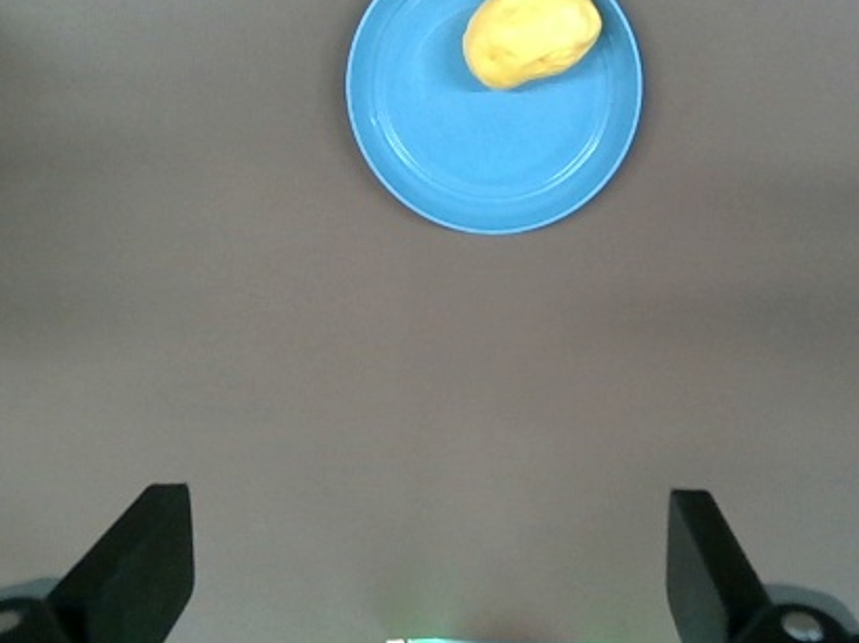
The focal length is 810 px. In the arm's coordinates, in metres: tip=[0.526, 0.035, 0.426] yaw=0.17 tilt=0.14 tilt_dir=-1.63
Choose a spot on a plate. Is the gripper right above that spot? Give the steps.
Plate: pixel (466, 139)
Where the gripper would land: (487, 151)
Offset right in the image ≈ -0.016 m
Offset up in the image ≈ 0.009 m
Image right, in the arm's axes = (cos(yaw), sin(yaw)) = (cos(0.17), sin(0.17)) = (0.986, 0.169)
Image up, in the arm's axes = (-sin(yaw), cos(yaw)) = (-0.169, 0.986)
Move = offset right · image right + offset up · image up = -0.016 · (0.986, 0.169) + 0.009 · (-0.169, 0.986) = (-0.017, 0.006) m
Target = tip + move = (0.526, 0.035) + (-0.017, 0.006) = (0.509, 0.041) m
Length of the move = √((-0.017)² + 0.006²) = 0.018 m
Lined up (within 0.02 m)? 0.018 < 0.02, so yes
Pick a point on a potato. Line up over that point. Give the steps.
Potato: pixel (531, 30)
Where the gripper would land: (487, 151)
Offset right in the image ≈ 0.029 m
Offset up in the image ≈ 0.084 m
Image right, in the arm's axes = (cos(yaw), sin(yaw)) = (cos(0.17), sin(0.17)) = (0.986, 0.169)
Image up, in the arm's axes = (-sin(yaw), cos(yaw)) = (-0.169, 0.986)
Move = offset right · image right + offset up · image up = 0.029 · (0.986, 0.169) + 0.084 · (-0.169, 0.986) = (0.014, 0.088) m
Target = tip + move = (0.526, 0.035) + (0.014, 0.088) = (0.540, 0.123) m
Length of the move = √(0.014² + 0.088²) = 0.089 m
Already lined up (within 0.02 m)? 0.089 ≥ 0.02, so no
